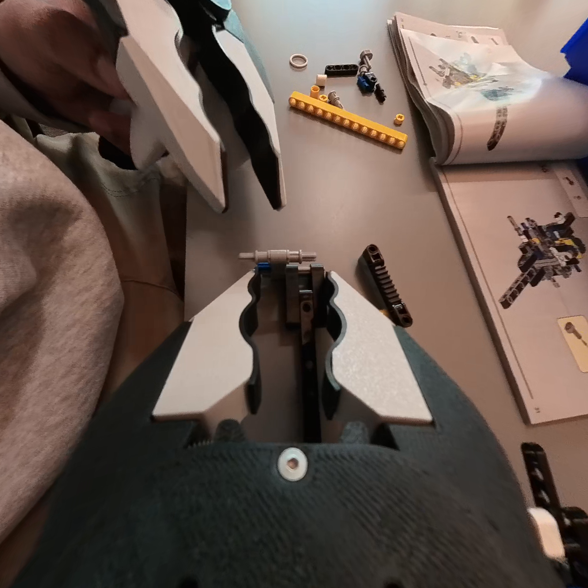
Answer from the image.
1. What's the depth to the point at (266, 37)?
approx. 23.5 centimeters
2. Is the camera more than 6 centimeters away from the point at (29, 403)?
yes
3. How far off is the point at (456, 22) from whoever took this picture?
approx. 26.6 centimeters
